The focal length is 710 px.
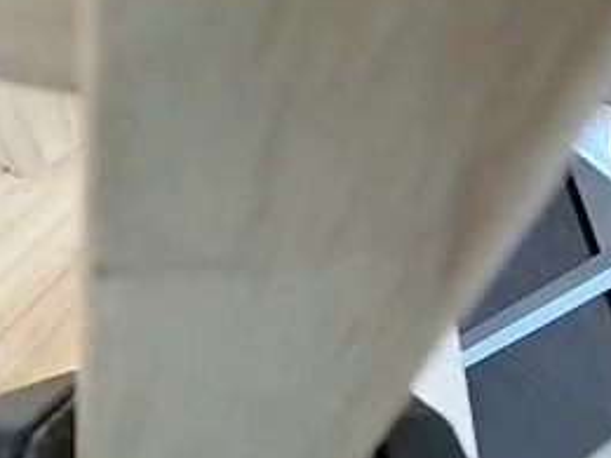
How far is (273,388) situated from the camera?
0.060 m

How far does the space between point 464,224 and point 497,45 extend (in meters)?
0.012

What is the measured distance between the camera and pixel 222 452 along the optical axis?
64mm

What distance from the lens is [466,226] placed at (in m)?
0.055

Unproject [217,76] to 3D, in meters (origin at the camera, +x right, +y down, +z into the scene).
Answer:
(-0.006, -0.010, 0.051)

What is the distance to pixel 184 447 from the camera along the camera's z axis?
0.064 metres

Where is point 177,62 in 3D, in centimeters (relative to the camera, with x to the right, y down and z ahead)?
(-0.9, -1.1, 5.0)

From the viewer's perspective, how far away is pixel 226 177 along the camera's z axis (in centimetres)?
5.4

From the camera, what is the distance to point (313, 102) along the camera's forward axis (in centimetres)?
5.2

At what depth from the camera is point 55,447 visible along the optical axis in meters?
0.074

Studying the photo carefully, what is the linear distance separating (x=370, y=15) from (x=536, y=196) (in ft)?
0.059

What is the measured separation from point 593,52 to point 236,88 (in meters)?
0.023

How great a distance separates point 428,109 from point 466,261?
12mm

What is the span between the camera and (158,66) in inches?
1.99

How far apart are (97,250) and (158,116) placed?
0.47 inches

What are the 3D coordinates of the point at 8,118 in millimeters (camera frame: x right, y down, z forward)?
(-107, -39, 261)

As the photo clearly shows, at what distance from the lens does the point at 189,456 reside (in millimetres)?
64
